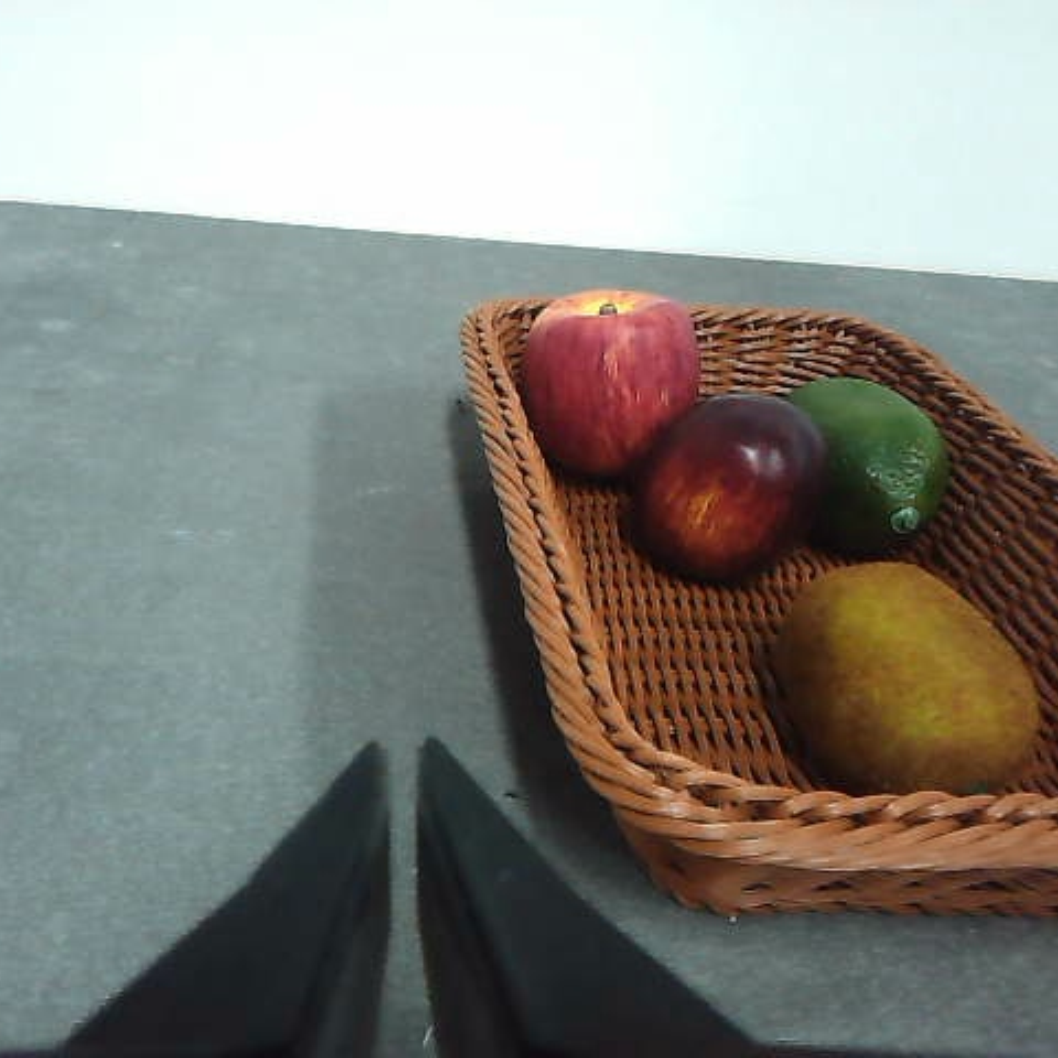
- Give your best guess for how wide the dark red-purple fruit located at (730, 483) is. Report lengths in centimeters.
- 7 centimeters
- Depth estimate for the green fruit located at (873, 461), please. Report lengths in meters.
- 0.35 meters
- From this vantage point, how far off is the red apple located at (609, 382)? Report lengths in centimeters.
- 37 centimeters
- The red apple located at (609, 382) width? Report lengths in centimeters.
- 6 centimeters
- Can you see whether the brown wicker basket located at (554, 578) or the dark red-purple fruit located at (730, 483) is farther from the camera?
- the dark red-purple fruit
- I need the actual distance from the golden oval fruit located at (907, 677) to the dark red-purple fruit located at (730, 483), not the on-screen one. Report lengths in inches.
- 4 inches
